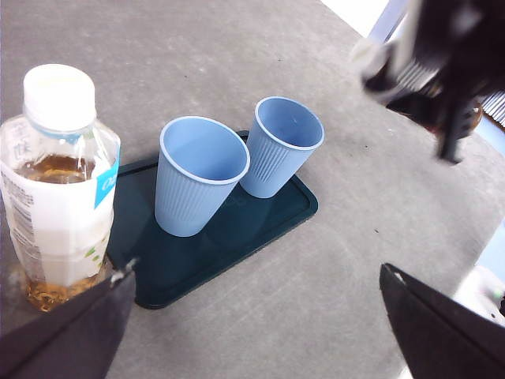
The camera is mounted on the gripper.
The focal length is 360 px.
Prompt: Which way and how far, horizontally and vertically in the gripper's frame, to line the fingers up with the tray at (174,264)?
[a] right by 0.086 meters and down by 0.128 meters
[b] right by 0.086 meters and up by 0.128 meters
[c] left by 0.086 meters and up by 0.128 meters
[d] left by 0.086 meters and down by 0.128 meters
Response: d

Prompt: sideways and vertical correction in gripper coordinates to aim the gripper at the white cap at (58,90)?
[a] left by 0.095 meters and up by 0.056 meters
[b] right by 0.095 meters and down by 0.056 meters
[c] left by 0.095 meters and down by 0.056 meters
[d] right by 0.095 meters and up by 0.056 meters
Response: a

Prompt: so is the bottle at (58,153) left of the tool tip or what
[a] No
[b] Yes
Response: b

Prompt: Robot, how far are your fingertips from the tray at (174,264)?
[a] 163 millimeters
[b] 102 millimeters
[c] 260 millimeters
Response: c

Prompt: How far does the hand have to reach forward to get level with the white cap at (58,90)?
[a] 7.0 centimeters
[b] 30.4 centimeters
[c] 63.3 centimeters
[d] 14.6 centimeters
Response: a

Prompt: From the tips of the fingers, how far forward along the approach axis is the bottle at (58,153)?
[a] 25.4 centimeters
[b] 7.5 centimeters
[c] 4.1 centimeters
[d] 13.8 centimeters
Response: b

